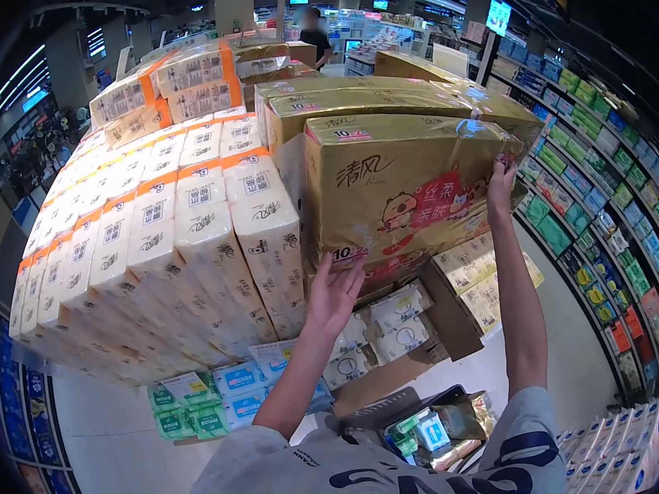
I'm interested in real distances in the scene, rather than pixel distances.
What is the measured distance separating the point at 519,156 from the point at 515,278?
2.019 ft

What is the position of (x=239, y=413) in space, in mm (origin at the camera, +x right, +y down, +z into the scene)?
(-297, 533, 657)

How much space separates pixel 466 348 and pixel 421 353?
256 millimetres

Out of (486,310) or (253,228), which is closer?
(253,228)

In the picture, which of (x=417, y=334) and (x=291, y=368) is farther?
(x=417, y=334)

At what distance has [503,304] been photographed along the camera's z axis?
0.332m

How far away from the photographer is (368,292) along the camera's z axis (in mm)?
745

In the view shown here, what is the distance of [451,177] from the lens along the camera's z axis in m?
0.388

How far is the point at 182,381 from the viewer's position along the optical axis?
0.633m

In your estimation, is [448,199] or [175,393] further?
[175,393]

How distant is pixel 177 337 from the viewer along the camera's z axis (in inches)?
18.40

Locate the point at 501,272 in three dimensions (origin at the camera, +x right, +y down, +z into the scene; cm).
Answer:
(28.5, 4.1, 35.3)

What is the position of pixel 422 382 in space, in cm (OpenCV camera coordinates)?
(57.8, 85.4, 136.0)

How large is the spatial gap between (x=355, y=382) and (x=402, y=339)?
255 mm

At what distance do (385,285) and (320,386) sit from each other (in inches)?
15.37

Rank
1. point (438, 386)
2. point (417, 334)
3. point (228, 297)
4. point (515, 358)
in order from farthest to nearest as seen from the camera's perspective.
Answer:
point (438, 386)
point (417, 334)
point (228, 297)
point (515, 358)

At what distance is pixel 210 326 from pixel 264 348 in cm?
22.7

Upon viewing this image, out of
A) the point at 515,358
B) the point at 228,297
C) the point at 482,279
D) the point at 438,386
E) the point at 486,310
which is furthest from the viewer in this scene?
the point at 438,386

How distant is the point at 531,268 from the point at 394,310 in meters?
0.582

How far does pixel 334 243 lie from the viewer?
42.1 cm

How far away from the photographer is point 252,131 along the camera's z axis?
1.633 feet

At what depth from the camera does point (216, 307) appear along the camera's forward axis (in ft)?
1.442

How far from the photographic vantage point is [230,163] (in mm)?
414
